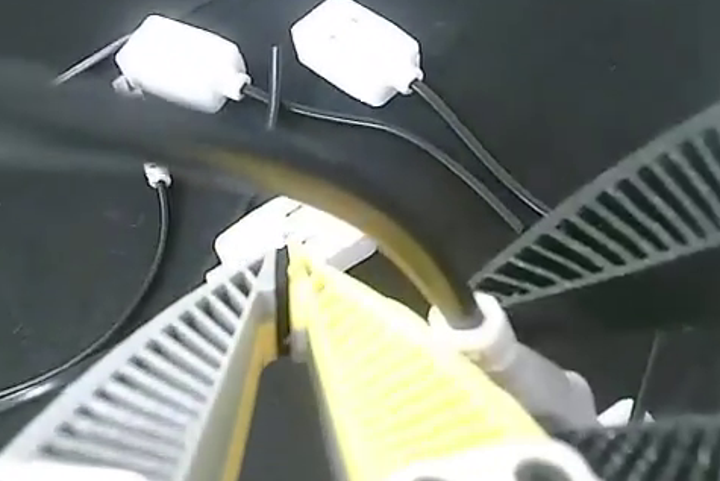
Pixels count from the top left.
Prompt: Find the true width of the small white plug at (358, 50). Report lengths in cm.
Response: The small white plug at (358, 50): about 3.4 centimetres.

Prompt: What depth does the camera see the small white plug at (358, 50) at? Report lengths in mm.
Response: The camera is 275 millimetres from the small white plug at (358, 50).

